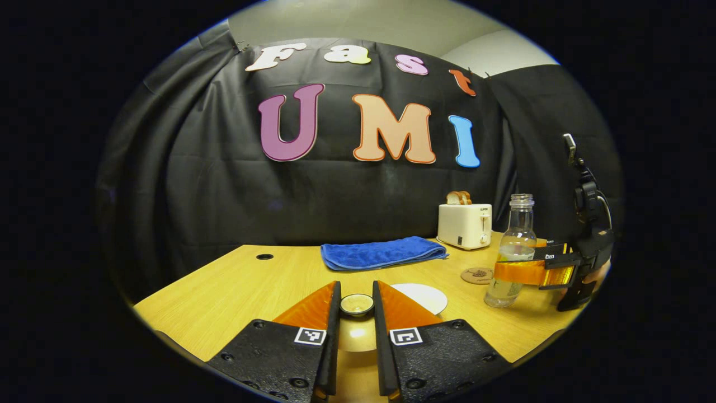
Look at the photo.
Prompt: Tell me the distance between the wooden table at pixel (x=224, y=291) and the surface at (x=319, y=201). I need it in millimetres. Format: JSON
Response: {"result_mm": 454}

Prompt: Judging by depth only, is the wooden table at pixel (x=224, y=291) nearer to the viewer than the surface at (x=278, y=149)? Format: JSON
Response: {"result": true}

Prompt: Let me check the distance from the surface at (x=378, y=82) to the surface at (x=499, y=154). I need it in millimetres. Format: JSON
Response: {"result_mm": 742}

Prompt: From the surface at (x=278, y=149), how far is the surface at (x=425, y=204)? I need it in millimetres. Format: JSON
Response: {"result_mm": 596}

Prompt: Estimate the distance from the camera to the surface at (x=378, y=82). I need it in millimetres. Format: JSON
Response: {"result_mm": 628}

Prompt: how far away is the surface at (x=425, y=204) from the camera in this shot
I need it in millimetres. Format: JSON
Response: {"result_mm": 663}

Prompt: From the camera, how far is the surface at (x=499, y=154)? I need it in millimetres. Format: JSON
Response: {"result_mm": 695}

